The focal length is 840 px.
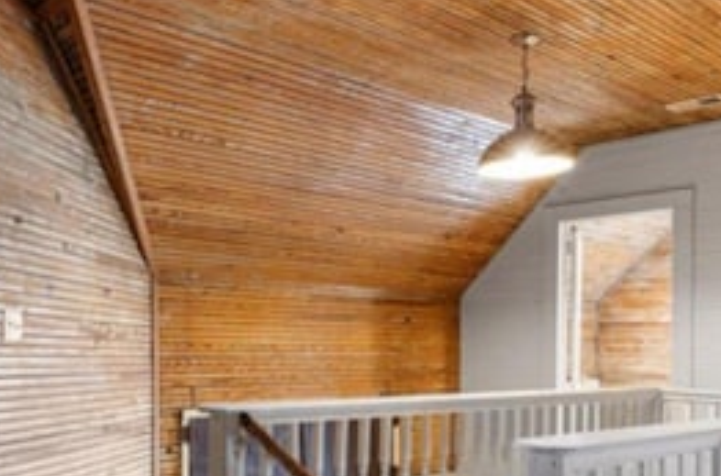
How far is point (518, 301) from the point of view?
653cm

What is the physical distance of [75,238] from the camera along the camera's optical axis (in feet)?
12.4

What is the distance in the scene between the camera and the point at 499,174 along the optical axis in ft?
12.9

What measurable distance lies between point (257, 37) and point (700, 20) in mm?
1896

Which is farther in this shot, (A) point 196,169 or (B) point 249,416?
(A) point 196,169

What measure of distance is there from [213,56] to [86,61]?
1.83 feet

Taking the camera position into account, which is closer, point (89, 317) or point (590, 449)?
point (590, 449)

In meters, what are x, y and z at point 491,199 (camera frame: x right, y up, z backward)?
(0.84, 0.23, -6.01)

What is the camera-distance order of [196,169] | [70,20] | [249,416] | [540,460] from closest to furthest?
1. [540,460]
2. [249,416]
3. [70,20]
4. [196,169]

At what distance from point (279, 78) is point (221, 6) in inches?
26.0

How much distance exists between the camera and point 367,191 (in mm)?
5158

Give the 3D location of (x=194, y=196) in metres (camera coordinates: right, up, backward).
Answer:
(-0.88, 0.21, -4.38)

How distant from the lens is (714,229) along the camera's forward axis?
5.77 metres

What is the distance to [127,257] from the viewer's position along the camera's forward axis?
434 cm

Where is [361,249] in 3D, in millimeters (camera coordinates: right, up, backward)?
(-20, -90, -5628)

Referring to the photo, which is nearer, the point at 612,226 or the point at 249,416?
the point at 249,416

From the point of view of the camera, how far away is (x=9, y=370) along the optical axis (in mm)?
3126

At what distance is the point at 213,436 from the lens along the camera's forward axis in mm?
2657

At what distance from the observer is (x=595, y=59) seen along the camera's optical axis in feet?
14.6

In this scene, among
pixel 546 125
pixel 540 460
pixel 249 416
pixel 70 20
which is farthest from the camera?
pixel 546 125

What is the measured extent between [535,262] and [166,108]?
3448 mm

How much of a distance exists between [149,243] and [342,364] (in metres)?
1.88

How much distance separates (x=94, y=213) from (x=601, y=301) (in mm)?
5123
